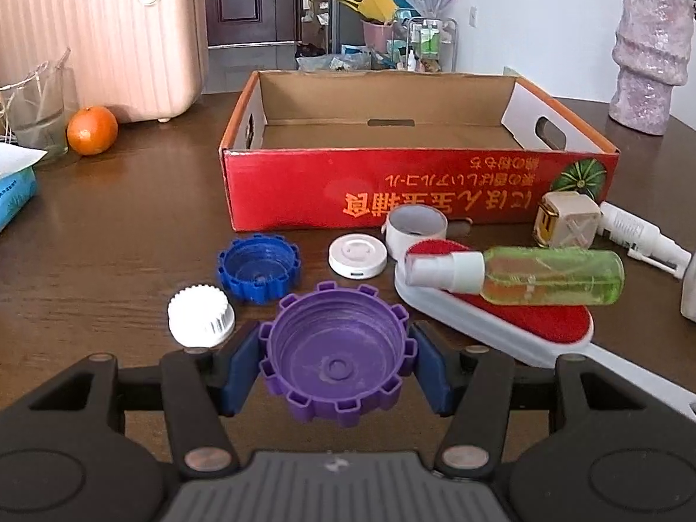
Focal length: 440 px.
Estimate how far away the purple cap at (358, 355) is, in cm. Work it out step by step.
Real size ≈ 4.7 cm
Opposite edges: (262, 347), (414, 361)
Size in the image = √((414 − 262)² + (361 − 347)²) = 153 px
Distance = focal length × real size ÷ size in the image = 440 × 4.7 ÷ 153 = 13.5 cm
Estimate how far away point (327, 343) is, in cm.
14.9
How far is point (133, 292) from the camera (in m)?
0.285
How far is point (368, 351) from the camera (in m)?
0.145
